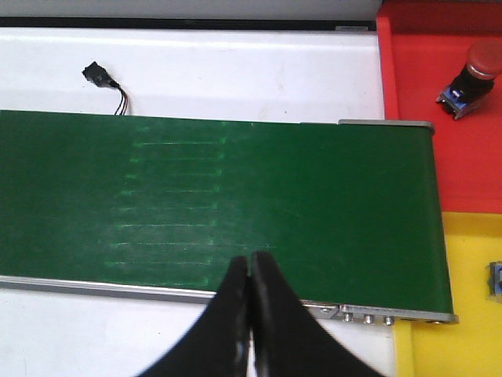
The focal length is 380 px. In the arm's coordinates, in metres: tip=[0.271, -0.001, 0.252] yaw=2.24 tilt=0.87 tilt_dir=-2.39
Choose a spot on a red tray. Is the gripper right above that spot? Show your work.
Red tray: pixel (426, 37)
Spot straight below the gripper: (282, 345)
Gap right in the image ≈ 0.184 m
Gap up in the image ≈ 0.323 m
Image right, in the arm's axes = (cos(yaw), sin(yaw)) = (cos(2.24), sin(2.24)) = (-0.620, 0.784)
Image up, in the arm's axes = (-sin(yaw), cos(yaw)) = (-0.784, -0.620)
Move = gap right × image right + gap up × image up = 0.184 × (-0.620, 0.784) + 0.323 × (-0.784, -0.620) = (-0.367, -0.056) m
Goal = tip + move = (0.271, -0.001) + (-0.367, -0.056) = (-0.096, -0.057) m
Distance to move = √((-0.367)² + (-0.056)²) = 0.371 m
Lined up (within 0.02 m)? 0.371 ≥ 0.02, so no
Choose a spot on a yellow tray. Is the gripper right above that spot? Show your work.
Yellow tray: pixel (464, 349)
Spot straight below the gripper: (282, 345)
Gap right in the image ≈ 0.142 m
Gap up in the image ≈ -0.001 m
Image right, in the arm's axes = (cos(yaw), sin(yaw)) = (cos(2.24), sin(2.24)) = (-0.620, 0.784)
Image up, in the arm's axes = (-sin(yaw), cos(yaw)) = (-0.784, -0.620)
Move = gap right × image right + gap up × image up = 0.142 × (-0.620, 0.784) + (-0.001) × (-0.784, -0.620) = (-0.087, 0.112) m
Goal = tip + move = (0.271, -0.001) + (-0.087, 0.112) = (0.184, 0.111) m
Distance to move = √((-0.087)² + 0.112²) = 0.142 m
Lined up (within 0.02 m)? 0.142 ≥ 0.02, so no
